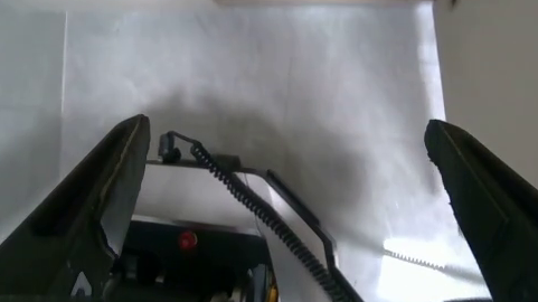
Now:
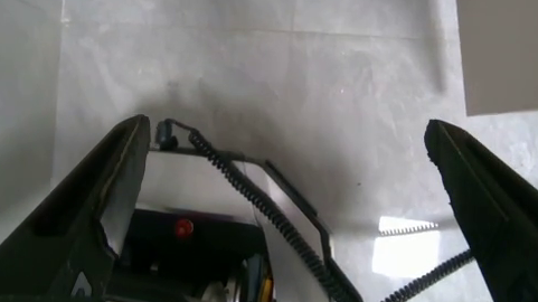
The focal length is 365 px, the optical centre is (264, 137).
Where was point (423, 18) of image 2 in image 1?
[413, 112]
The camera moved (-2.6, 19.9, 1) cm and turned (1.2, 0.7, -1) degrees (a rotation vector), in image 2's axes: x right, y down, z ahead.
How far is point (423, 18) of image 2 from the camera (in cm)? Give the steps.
Same point in image 1: (413, 112)
Lens distortion: small
Without the rotation = (413, 112) rotated by (-1.2, -0.7, 1) degrees = (408, 122)
Shift in y = 122 - 18 = 104 px
Pixels from centre = 122 - 137 = -15 px
Depth = (focal length · move down - pixels from centre · move ahead) / shift = (365 · 19.9 - (-15) · 1) / 104 = (7263.5 - (-15)) / 104 = 7278.5 / 104 = 70.0 cm
